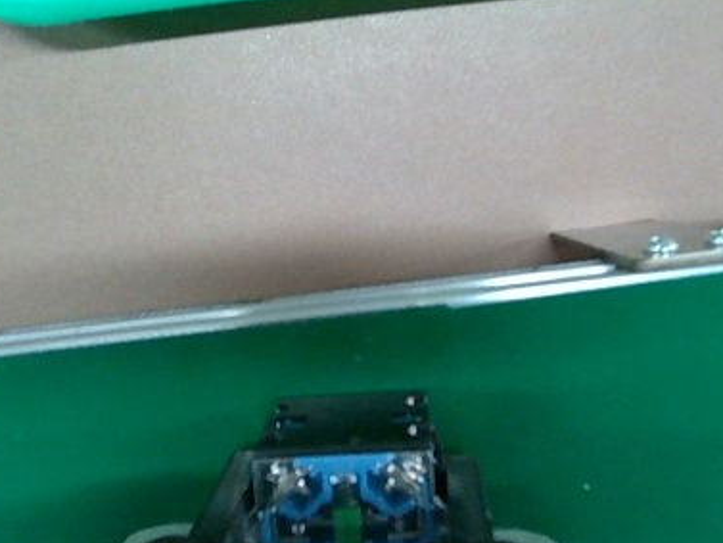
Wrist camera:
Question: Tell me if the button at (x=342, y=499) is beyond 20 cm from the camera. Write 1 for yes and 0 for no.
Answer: 0

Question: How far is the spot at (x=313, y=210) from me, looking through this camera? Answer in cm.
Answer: 22.6 cm

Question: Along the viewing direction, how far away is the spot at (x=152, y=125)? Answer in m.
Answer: 0.223 m

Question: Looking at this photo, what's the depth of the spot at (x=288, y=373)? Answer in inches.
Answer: 6.3 in

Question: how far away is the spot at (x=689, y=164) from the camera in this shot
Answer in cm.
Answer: 22.2 cm

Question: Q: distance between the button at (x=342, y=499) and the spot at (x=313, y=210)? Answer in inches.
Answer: 4.4 in

